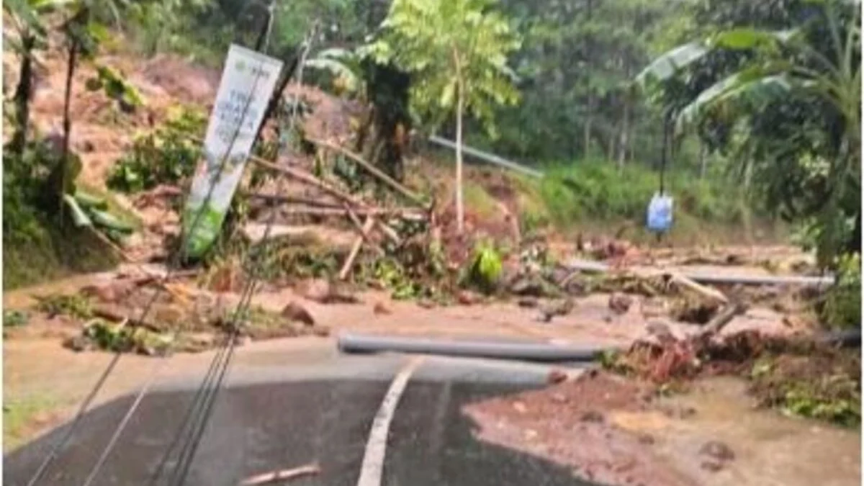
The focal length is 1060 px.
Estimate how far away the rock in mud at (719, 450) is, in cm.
505.9
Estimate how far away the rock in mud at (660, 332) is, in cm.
775.4
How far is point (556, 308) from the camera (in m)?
10.734
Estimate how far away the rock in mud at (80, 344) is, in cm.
680.1
